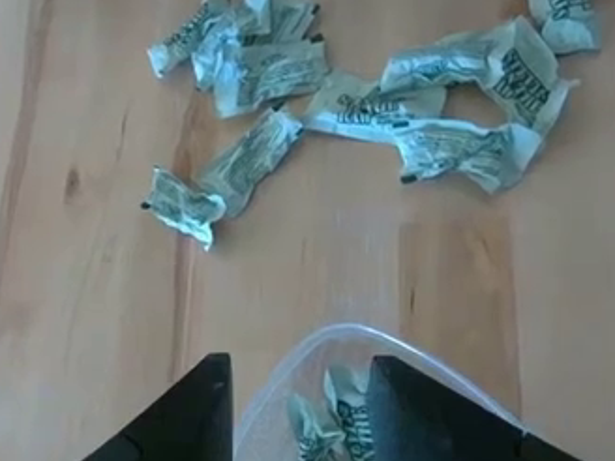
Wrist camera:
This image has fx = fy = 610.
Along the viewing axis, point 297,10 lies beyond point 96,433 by 45 millimeters.
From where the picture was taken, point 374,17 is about 300 millimeters away.
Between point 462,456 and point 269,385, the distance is 186 millimeters.
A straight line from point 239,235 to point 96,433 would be 111 millimeters long.
